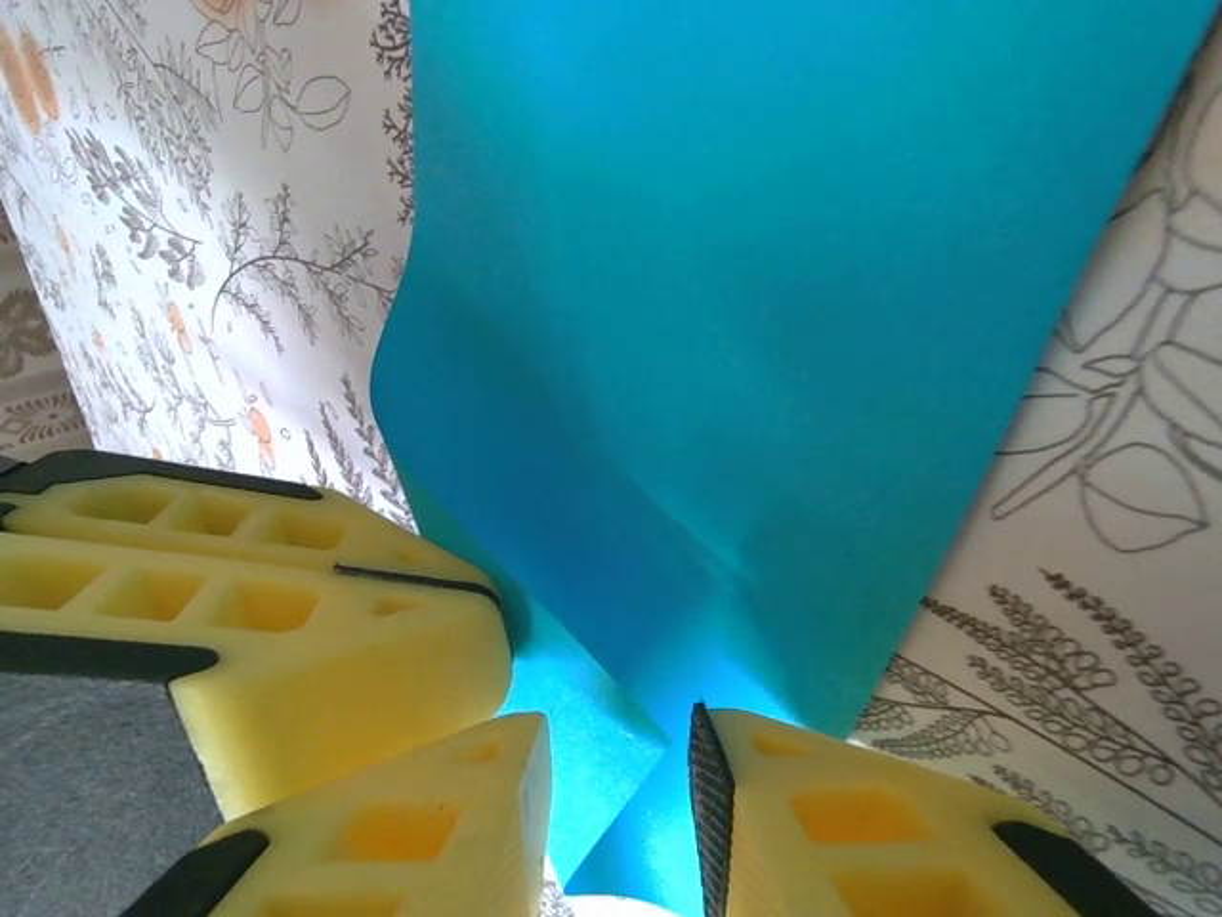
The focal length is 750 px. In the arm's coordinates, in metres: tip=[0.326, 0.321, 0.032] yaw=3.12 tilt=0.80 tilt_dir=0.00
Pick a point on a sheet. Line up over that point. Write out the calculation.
Sheet: at (764, 325)
Going straight down, the gripper lands at: (717, 669)
Error right in the image ~ 0.003 m
Error up in the image ~ 0.050 m
Image right, in the arm's axes = (cos(yaw), sin(yaw)) = (cos(3.12), sin(3.12)) = (-1.000, 0.022)
Image up, in the arm's axes = (-sin(yaw), cos(yaw)) = (-0.022, -1.000)
Move = error right * image right + error up * image up = 0.003 * (-1.000, 0.022) + 0.050 * (-0.022, -1.000) = (-0.004, -0.050) m
New position = tip + move = (0.326, 0.321) + (-0.004, -0.050) = (0.322, 0.271) m
Length of the move = sqrt((-0.004)**2 + (-0.050)**2) = 0.050 m
Lined up before the move (within 0.02 m)? 0.050 >= 0.02, so no
